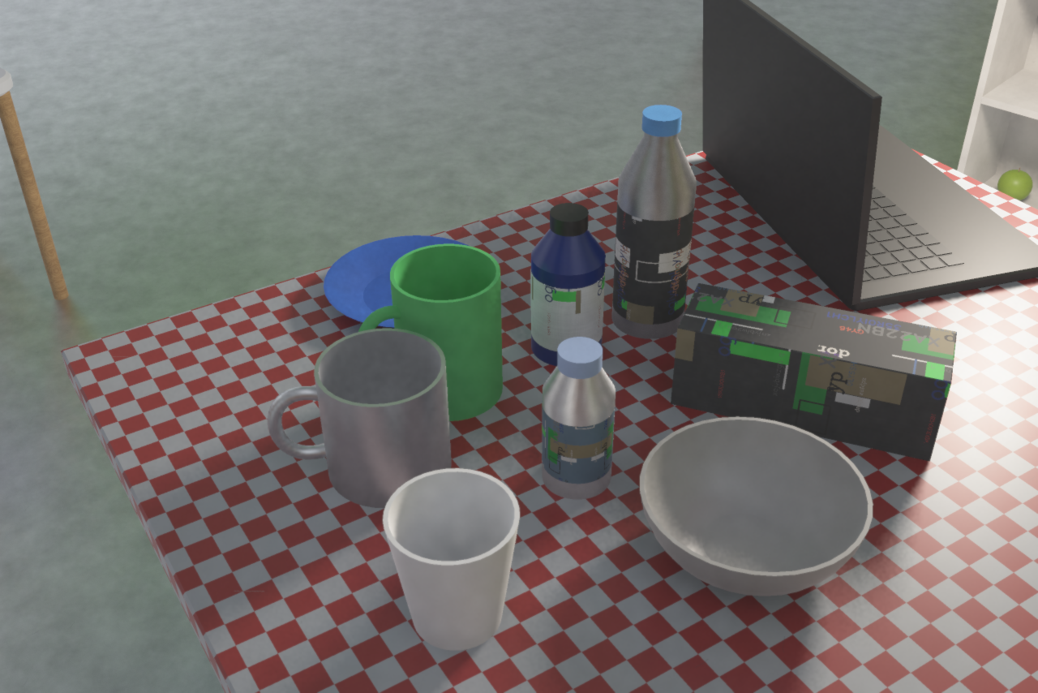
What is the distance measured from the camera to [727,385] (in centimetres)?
85.0

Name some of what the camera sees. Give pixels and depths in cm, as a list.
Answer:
- bottle [566, 283]: 87.3 cm

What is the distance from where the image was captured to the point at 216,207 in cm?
253.3

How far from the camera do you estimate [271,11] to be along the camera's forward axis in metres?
3.57

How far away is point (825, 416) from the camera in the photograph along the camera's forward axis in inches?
32.82

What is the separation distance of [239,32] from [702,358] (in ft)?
9.59

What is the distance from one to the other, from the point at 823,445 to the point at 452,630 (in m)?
0.28

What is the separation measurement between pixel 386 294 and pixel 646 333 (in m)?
0.23

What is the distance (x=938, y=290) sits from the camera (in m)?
0.99

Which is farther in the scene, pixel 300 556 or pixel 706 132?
pixel 706 132

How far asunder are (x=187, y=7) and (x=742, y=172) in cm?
293.6

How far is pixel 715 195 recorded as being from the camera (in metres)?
1.16

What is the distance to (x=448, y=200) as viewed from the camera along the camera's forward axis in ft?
8.37

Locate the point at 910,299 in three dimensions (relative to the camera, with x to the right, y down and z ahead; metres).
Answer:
(0.345, -0.042, 0.991)

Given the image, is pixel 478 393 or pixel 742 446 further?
pixel 478 393

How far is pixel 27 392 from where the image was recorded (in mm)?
1990

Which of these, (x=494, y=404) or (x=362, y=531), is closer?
(x=362, y=531)

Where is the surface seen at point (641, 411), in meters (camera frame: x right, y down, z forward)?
(0.095, 0.050, 0.874)
